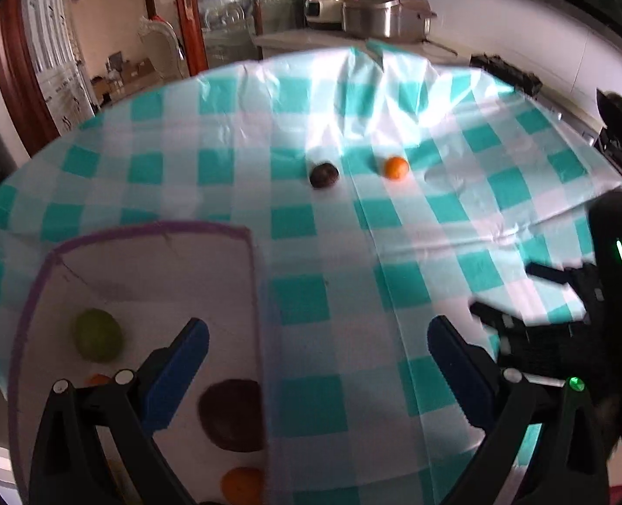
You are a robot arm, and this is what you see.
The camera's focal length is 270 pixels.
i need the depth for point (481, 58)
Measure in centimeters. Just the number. 48.9
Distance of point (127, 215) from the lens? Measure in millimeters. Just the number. 287
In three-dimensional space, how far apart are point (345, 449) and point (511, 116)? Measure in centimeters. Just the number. 54.1
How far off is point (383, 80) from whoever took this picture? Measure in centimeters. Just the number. 33.5
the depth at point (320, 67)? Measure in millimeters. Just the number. 329
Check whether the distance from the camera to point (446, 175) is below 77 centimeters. yes
